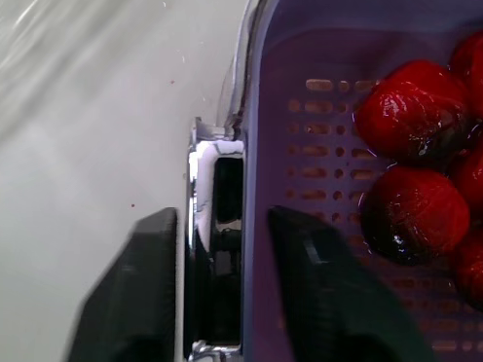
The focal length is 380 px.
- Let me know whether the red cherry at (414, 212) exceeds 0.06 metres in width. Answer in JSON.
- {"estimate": false}
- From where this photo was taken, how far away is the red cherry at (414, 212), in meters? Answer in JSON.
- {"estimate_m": 0.11}
